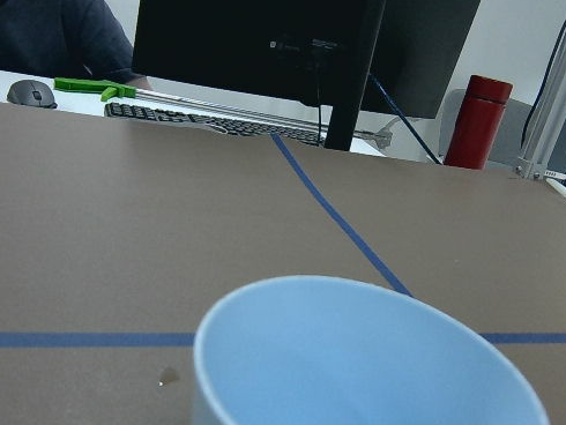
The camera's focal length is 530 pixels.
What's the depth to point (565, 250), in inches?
19.3 in.
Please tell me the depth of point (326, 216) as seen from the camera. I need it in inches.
17.5 in.
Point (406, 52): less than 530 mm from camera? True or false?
False.
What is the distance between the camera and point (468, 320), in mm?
324 mm.
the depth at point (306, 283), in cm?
19.0 cm.
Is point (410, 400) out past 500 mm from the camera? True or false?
False.
